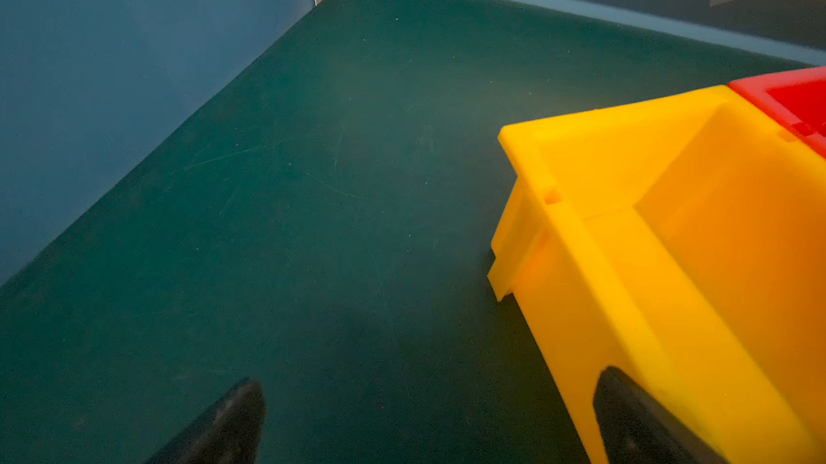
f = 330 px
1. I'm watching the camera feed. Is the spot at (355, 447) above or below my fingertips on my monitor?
Below.
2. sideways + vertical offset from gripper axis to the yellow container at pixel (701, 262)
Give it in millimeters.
Right by 145 mm, down by 23 mm.
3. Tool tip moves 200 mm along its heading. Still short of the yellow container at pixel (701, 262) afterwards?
No.
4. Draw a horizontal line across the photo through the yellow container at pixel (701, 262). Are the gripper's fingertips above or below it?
Below.
